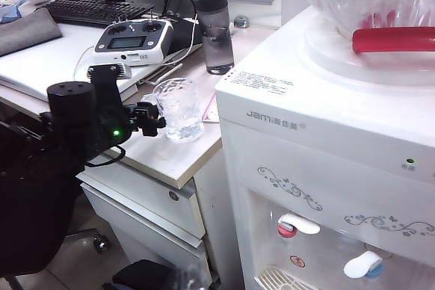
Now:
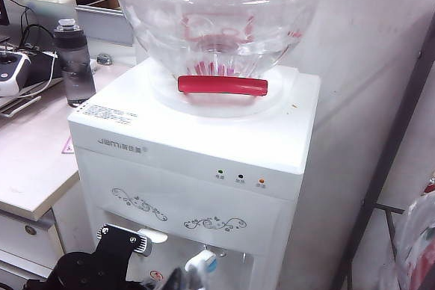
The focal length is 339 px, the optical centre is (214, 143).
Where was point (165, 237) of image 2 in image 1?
[317, 228]
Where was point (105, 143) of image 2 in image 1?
[254, 117]
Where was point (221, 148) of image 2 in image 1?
[415, 129]
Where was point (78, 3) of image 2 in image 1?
out of view
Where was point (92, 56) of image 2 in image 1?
[230, 18]
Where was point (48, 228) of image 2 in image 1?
[189, 196]
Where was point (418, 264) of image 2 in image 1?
out of view
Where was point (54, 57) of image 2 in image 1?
[194, 23]
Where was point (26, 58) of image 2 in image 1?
[169, 25]
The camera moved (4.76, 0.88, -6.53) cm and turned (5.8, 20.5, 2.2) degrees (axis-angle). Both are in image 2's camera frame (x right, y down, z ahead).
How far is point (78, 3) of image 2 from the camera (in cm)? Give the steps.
Same point in image 1: out of view, so can't triangulate
Estimated depth ≈ 119.9 cm
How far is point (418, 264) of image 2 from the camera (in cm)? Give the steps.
Same point in image 1: out of view, so can't triangulate
Estimated depth ≈ 49.2 cm
